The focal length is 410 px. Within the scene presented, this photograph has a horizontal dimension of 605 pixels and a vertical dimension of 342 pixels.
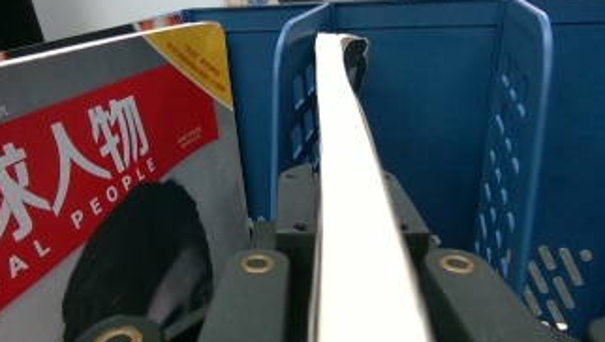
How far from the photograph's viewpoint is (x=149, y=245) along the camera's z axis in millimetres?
183

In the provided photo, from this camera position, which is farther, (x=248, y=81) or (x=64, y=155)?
(x=248, y=81)

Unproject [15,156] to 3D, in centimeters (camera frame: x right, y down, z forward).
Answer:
(-8.8, -0.4, 12.4)

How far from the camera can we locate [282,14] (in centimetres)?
21.3

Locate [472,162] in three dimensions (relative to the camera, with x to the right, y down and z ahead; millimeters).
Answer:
(91, -5, 220)

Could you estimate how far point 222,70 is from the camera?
8.88 inches

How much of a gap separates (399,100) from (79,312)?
172 millimetres

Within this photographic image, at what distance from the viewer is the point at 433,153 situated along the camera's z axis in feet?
0.735

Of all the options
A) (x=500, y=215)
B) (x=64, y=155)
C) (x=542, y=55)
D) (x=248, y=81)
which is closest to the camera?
(x=542, y=55)

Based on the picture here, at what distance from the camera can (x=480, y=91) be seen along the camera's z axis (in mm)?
203

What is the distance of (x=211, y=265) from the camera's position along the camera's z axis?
0.786 feet

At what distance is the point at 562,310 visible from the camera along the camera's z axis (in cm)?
25.1

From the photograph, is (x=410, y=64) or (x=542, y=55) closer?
(x=542, y=55)

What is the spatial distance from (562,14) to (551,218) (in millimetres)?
108

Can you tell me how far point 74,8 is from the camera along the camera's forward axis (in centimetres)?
143.7

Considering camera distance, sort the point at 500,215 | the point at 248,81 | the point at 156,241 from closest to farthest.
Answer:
the point at 500,215
the point at 156,241
the point at 248,81

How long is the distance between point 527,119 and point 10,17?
5.099 feet

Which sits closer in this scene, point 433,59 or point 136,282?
point 136,282

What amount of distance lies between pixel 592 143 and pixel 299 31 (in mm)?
155

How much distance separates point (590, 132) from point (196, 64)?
0.657 feet

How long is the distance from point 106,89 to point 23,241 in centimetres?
6.7

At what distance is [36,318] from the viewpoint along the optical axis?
4.99 inches

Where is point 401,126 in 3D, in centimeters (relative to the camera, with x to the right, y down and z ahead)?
(5.3, -2.4, 22.2)
